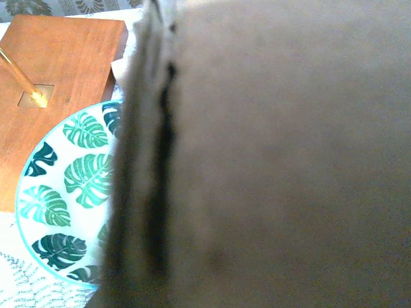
the depth at the leaf-patterned bowl at (66, 193)?
Answer: The leaf-patterned bowl at (66, 193) sits 19 centimeters from the camera.
the depth at the point at (44, 210)?
Answer: The point at (44, 210) sits 16 centimeters from the camera.
the depth at the point at (53, 241)?
Answer: The point at (53, 241) sits 16 centimeters from the camera.
